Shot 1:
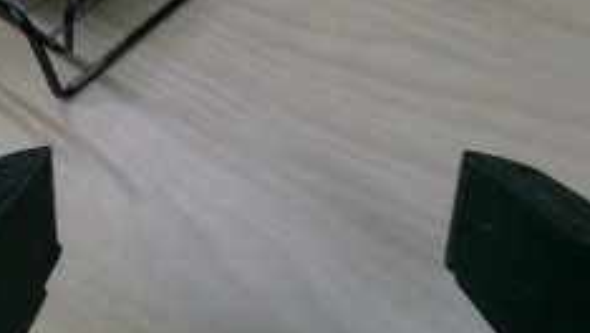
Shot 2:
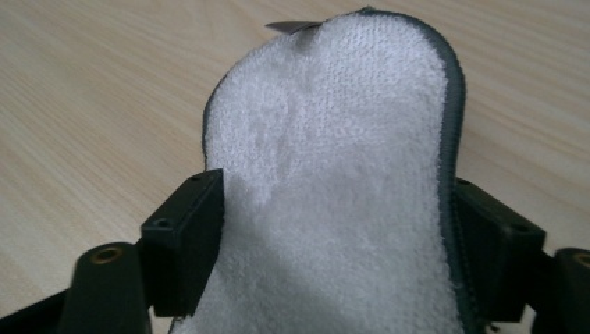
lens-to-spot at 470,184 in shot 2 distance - 87 millimetres
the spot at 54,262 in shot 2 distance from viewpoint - 117 millimetres
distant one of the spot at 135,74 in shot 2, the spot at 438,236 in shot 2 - the spot at 135,74 in shot 2
